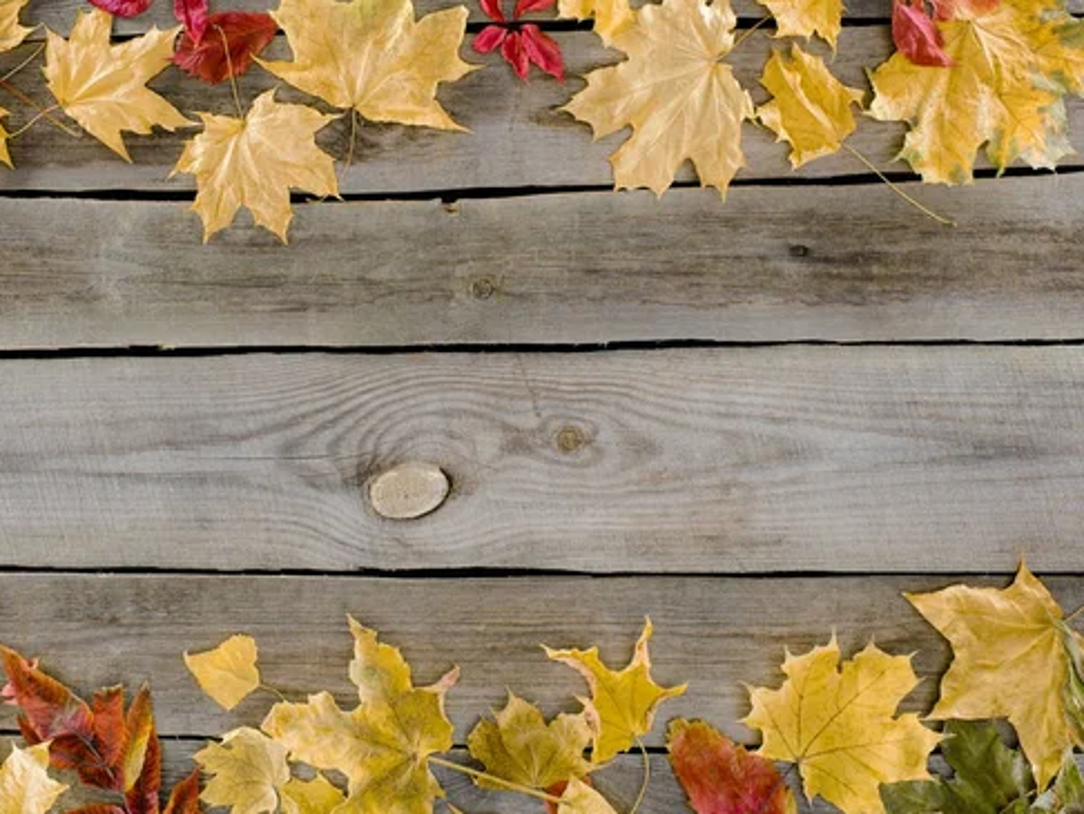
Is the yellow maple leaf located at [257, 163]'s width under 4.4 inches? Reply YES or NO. YES
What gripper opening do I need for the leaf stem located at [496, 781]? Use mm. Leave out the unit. 3
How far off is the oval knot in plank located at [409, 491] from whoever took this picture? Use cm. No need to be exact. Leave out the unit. 103
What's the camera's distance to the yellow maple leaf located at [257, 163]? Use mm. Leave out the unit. 1013
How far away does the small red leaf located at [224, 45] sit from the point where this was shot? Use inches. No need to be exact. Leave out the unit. 40
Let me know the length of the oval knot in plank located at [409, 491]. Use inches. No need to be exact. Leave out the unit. 2
